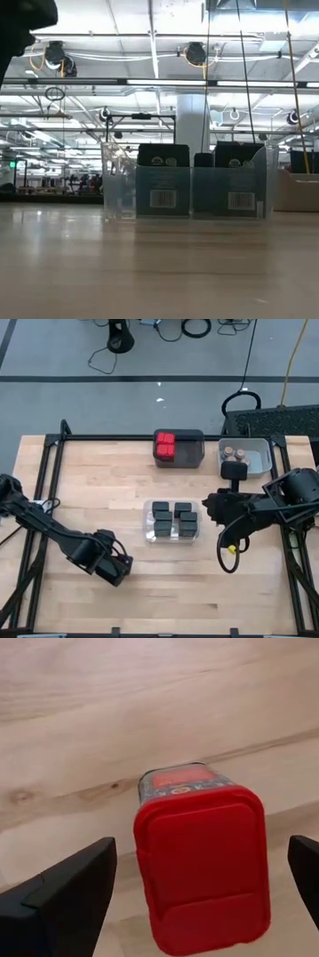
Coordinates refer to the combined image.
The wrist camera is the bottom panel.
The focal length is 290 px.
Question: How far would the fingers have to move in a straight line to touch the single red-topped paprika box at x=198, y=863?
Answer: 0.007 m.

